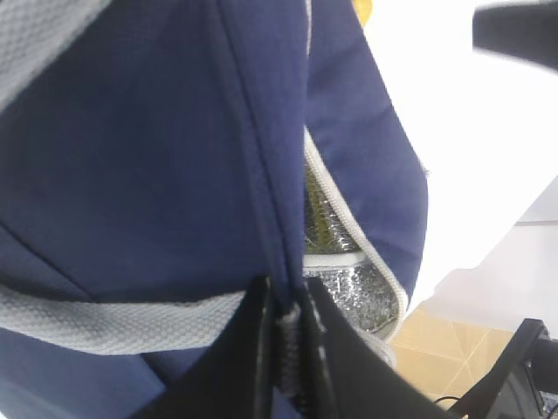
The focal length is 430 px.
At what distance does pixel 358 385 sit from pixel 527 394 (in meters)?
0.69

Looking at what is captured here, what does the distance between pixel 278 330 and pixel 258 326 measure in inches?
0.61

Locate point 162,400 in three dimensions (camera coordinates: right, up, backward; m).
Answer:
(-0.017, -0.029, -0.066)

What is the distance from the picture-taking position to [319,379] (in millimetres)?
75

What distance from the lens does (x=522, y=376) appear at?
24.38 inches

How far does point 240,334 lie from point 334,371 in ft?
0.07

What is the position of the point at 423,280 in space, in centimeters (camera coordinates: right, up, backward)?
(16.1, -7.9, -48.3)

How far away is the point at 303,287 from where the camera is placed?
108 mm

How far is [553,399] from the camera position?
64.2 centimetres

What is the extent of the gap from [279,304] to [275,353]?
0.037 feet

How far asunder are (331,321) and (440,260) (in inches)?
17.67

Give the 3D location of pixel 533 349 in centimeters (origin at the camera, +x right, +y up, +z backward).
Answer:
(36.5, -20.1, -62.9)

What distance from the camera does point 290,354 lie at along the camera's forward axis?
104 millimetres

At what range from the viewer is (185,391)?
0.07m

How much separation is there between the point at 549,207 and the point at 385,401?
83.6 cm

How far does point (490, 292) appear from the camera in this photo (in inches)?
40.18

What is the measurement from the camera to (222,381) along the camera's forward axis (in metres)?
0.07

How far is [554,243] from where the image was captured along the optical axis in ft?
2.67
